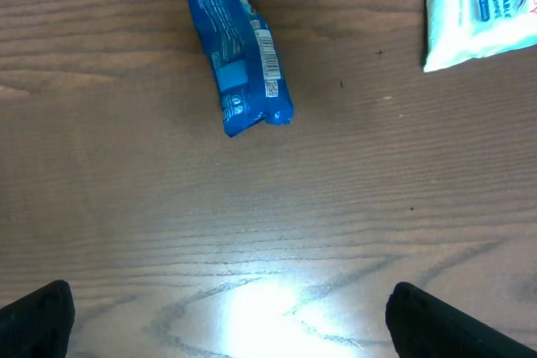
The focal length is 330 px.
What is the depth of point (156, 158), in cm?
27.5
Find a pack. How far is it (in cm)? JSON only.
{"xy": [480, 29], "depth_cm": 25.3}
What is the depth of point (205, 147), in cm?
27.2
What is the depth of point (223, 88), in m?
0.238
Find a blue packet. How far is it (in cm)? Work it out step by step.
Position in the image: (232, 30)
Endpoints: (212, 69), (275, 51)
Size in pixels = √((275 - 212)² + (69 - 51)²) = 66 px
Physical size ≈ 4.6 cm
Depth = focal length · physical size / size in pixels = 330 · 4.6 / 66 = 23.0 cm
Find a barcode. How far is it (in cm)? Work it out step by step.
Position in the image: (264, 39)
Endpoints: (263, 29), (273, 79)
Size in pixels = √((273 - 263)² + (79 - 29)²) = 51 px
Physical size ≈ 3.6 cm
Depth = focal length · physical size / size in pixels = 330 · 3.6 / 51 = 23.3 cm
